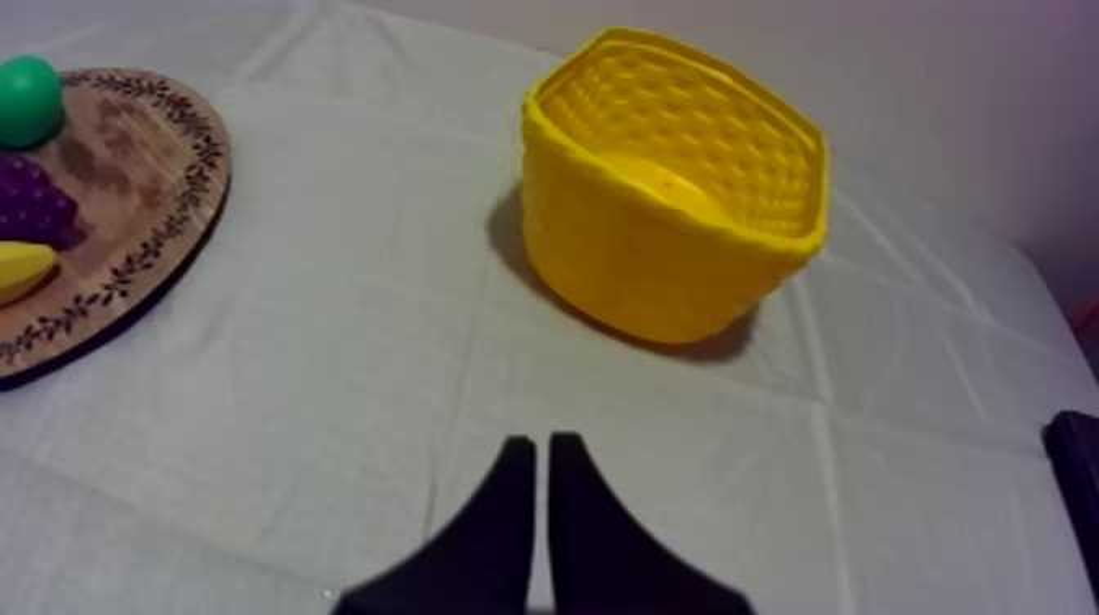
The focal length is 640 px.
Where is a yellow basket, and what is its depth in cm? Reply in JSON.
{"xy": [677, 161], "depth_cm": 49.2}
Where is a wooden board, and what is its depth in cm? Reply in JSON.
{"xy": [134, 159], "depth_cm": 34.3}
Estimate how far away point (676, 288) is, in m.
0.33
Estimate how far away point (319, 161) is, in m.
0.40
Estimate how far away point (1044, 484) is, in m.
0.40
